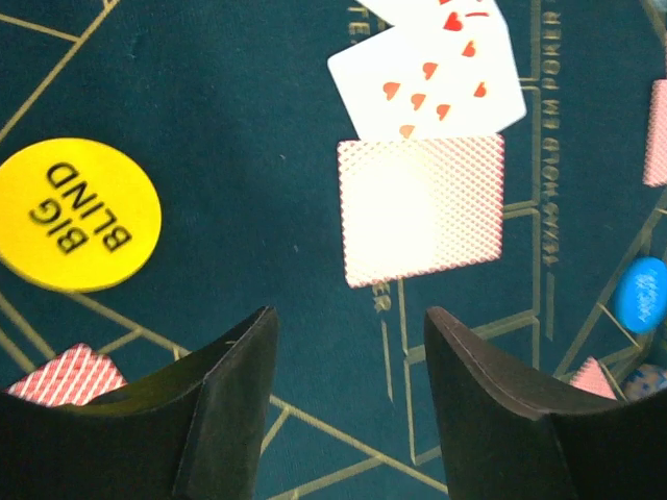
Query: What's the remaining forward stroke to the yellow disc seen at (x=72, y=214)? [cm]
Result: 2.3 cm.
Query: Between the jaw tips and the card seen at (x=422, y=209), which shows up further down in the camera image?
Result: The jaw tips.
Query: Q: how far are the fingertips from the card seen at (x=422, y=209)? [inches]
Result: 3.1 in.
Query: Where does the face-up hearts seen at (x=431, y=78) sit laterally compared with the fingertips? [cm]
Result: Right by 3.4 cm.
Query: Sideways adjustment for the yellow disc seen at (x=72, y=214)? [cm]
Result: Left by 9.3 cm.
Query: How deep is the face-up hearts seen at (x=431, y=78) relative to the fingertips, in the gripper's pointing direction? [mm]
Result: 107 mm.
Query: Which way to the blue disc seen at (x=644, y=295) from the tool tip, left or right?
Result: Right.
